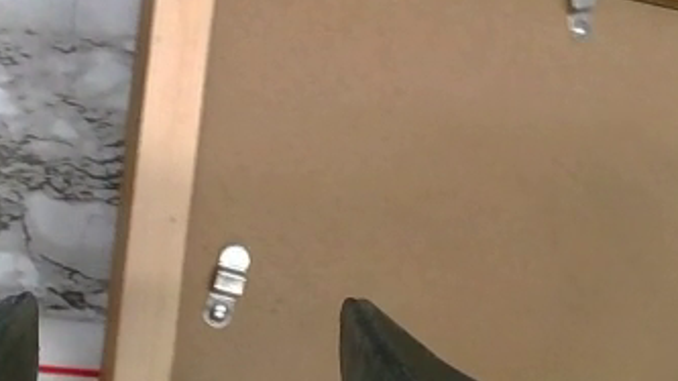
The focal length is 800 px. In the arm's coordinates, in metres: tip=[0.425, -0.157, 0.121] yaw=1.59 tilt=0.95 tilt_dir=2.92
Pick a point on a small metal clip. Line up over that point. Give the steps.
Small metal clip: pixel (229, 282)
Going straight down, the gripper lands at: (128, 298)
Offset right in the picture ≈ 0.029 m
Offset up in the picture ≈ 0.003 m
Picture right, in the arm's axes = (cos(yaw), sin(yaw)) = (cos(1.59), sin(1.59)) = (-0.019, 1.000)
Picture up, in the arm's axes = (-sin(yaw), cos(yaw)) = (-1.000, -0.019)
Move = offset right × picture right + offset up × picture up = 0.029 × (-0.019, 1.000) + 0.003 × (-1.000, -0.019) = (-0.004, 0.029) m
Target = tip + move = (0.425, -0.157) + (-0.004, 0.029) = (0.421, -0.128) m
Distance to move = √((-0.004)² + 0.029²) = 0.029 m
Lined up before moving (within 0.02 m)? 0.029 ≥ 0.02, so no
